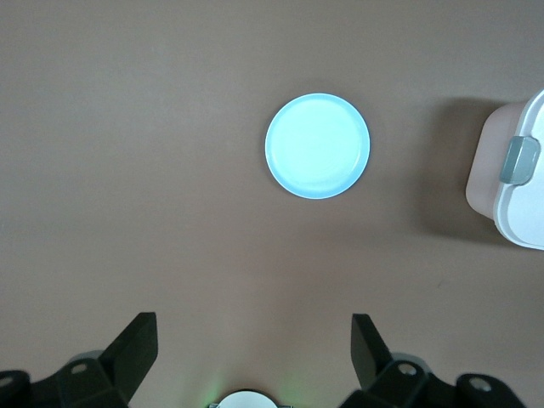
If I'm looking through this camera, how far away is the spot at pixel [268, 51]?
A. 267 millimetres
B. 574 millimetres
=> B. 574 millimetres
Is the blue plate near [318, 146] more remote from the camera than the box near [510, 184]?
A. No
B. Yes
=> B. Yes
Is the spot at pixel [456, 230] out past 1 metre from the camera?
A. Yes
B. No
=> B. No
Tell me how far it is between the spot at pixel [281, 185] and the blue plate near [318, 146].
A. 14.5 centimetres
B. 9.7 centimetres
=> B. 9.7 centimetres
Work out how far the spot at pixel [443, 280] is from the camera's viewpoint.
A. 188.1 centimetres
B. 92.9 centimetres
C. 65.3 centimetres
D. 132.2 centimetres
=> C. 65.3 centimetres
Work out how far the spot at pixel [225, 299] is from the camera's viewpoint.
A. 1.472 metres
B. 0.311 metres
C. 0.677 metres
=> C. 0.677 metres
